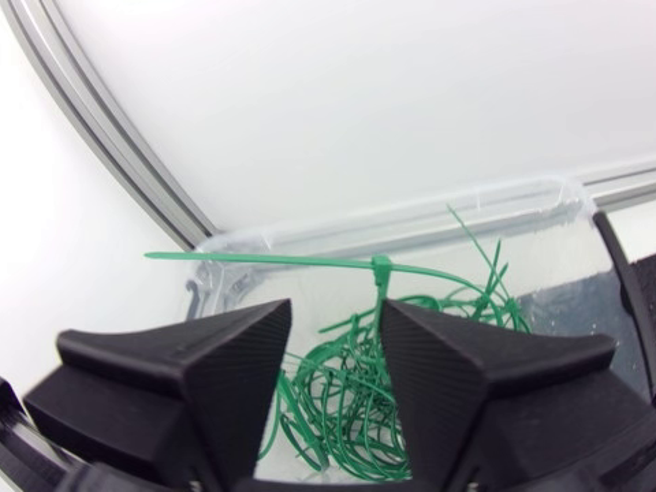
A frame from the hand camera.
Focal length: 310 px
I'm trying to figure out if the bin at 510,198 or point 197,94 is closer to the camera. Which?
Point 197,94.
Measure the bin at 510,198 to point 299,181, straight line. I need it in metres.
Around 0.251 m.
How far would I have to move to get from point 591,153 to point 197,94 in a straight line in metres?
Around 0.441 m.
Please tell me whether point 428,151 or point 299,181 is farther from the camera.
Point 299,181.
Is it the case that point 336,119 lies farther from the camera than point 528,234? Answer yes or no.
No.
Say the depth of point 584,122. I need it in metres.
Around 0.229 m.
In this picture, how far from the camera is point 591,153 in metres?
Around 0.257 m.
Checking: how far is point 336,119 from point 528,234 in metres?
Around 0.263 m.
